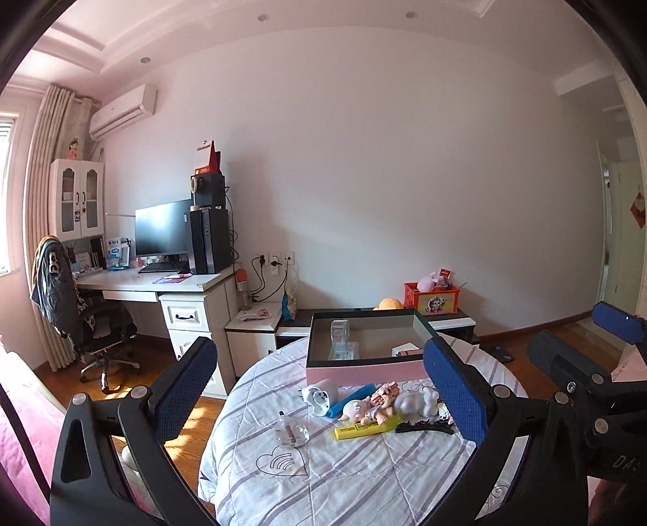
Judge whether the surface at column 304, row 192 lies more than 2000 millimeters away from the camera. No.
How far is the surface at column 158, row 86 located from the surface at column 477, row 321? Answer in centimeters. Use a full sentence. A string stretched from the surface at column 158, row 86 to the surface at column 477, row 321 would measure 327.2 centimeters.
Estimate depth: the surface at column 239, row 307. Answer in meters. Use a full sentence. Along the camera's viewing axis, the surface at column 239, row 307 is 1.513 meters out.
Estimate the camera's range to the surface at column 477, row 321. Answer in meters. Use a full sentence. From where the picture was taken, the surface at column 477, row 321 is about 1.595 meters away.
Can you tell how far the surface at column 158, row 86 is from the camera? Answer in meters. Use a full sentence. The camera is separated from the surface at column 158, row 86 by 1.382 meters.
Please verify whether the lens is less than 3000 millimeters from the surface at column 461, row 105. Yes.
